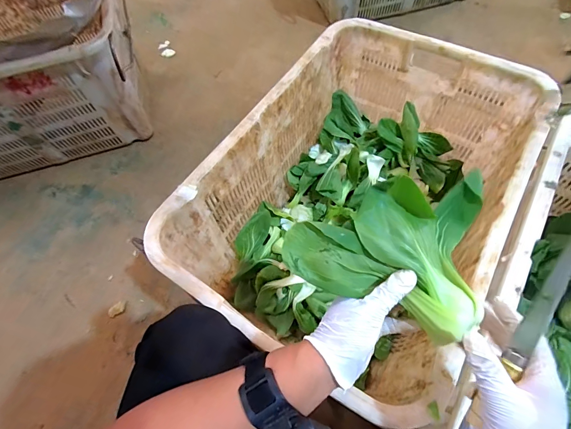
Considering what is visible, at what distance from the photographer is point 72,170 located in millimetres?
1005

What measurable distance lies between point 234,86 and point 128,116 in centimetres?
40.9

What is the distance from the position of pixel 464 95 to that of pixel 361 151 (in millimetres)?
244

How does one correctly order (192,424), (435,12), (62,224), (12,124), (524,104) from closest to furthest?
(192,424) → (524,104) → (12,124) → (62,224) → (435,12)

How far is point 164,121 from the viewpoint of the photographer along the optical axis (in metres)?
1.097

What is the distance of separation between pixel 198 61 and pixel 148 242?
950mm

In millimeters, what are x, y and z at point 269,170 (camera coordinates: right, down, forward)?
(-38, -100, 743)

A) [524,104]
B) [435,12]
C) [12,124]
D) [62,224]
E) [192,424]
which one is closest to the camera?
[192,424]

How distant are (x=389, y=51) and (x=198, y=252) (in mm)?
595

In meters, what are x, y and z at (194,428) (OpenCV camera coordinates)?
(-0.078, 0.185, 0.280)

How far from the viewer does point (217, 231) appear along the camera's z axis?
0.659 metres

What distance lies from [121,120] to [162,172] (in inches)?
7.12

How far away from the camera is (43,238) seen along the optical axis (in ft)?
2.968

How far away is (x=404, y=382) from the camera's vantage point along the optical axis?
18.43 inches

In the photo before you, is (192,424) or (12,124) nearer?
(192,424)

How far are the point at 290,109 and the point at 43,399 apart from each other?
82.7 cm

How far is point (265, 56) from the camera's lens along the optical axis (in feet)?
3.993

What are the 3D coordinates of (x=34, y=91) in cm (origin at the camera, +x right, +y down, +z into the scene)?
(-60.8, -29.7, 78.7)

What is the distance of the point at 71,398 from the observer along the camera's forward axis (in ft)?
2.365

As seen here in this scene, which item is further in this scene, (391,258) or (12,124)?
(12,124)

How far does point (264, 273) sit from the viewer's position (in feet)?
2.389

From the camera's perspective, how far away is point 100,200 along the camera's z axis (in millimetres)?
970

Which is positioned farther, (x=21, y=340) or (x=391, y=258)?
(x=21, y=340)
